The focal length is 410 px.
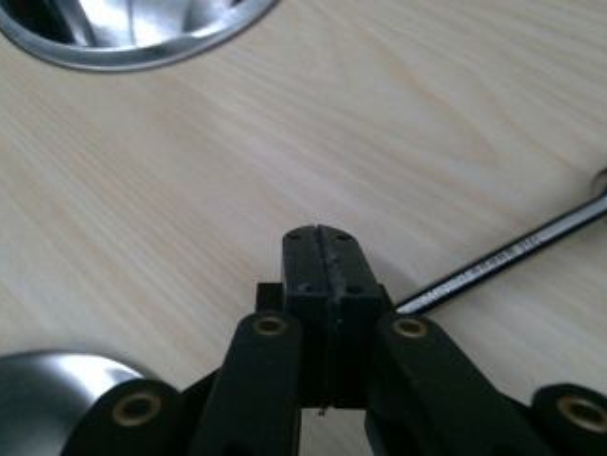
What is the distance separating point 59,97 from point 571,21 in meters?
0.197

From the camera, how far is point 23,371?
0.378ft

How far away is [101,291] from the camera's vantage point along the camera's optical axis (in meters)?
0.125

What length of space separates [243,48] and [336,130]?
0.053 meters

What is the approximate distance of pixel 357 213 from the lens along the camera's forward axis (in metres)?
0.133

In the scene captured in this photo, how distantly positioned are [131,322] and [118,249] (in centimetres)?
2.5

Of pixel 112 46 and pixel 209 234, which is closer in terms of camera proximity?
pixel 209 234

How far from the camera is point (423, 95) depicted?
0.491 ft

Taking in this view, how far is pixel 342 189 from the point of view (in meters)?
0.137

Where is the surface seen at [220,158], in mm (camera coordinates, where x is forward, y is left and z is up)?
(142, 29, 24)

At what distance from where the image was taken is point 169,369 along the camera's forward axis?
11.6 cm

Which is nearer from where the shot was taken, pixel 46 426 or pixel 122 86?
pixel 46 426

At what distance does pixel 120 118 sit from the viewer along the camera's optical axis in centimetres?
15.0

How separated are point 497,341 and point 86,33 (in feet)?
0.614

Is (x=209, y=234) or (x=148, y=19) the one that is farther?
(x=148, y=19)

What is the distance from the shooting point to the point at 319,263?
86 mm

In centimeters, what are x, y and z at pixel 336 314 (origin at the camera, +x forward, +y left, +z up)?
(7.4, -0.6, -1.5)

